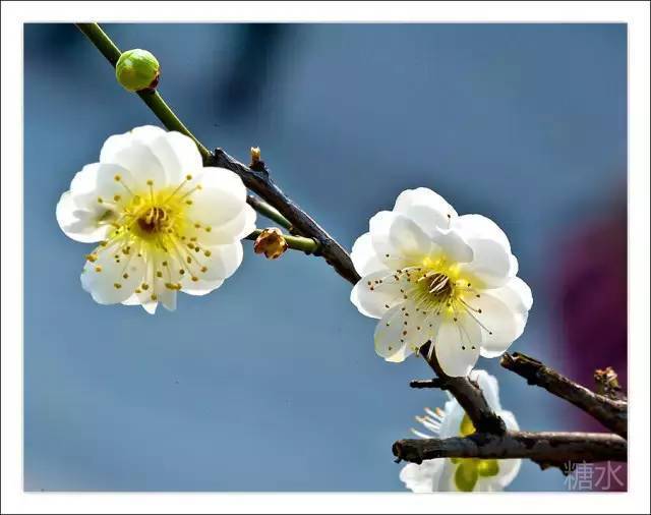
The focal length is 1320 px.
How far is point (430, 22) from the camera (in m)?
0.247
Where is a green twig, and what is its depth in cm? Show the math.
Pixel: (143, 94)
Edges: (83, 23), (208, 158)
Span in pixels = √((208 - 83)² + (158 - 23)²) = 184 px
Physical span ≈ 2.5 cm
Distance from the camera = focal length · physical span / span in pixels = 1320 · 2.5 / 184 = 17.9 cm
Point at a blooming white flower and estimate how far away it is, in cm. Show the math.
Pixel: (156, 220)
Edges: (60, 199), (243, 236)
Span in pixels = √((243 - 60)² + (236 - 199)²) = 187 px
Physical span ≈ 2.6 cm
Distance from the camera = focal length · physical span / span in pixels = 1320 · 2.6 / 187 = 18.4 cm
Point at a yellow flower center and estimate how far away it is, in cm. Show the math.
Pixel: (156, 232)
Edges: (99, 197), (206, 270)
Span in pixels = √((206 - 99)² + (270 - 197)²) = 130 px
Physical span ≈ 1.8 cm
Distance from the camera = focal length · physical span / span in pixels = 1320 · 1.8 / 130 = 18.3 cm
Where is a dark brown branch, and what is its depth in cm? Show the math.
Pixel: (519, 448)
Edges: (393, 448), (625, 448)
Span in pixels = 625 - 393 = 232 px
Physical span ≈ 3.5 cm
Distance from the camera = focal length · physical span / span in pixels = 1320 · 3.5 / 232 = 19.9 cm
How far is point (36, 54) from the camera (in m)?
0.250
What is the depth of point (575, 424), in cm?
23.5
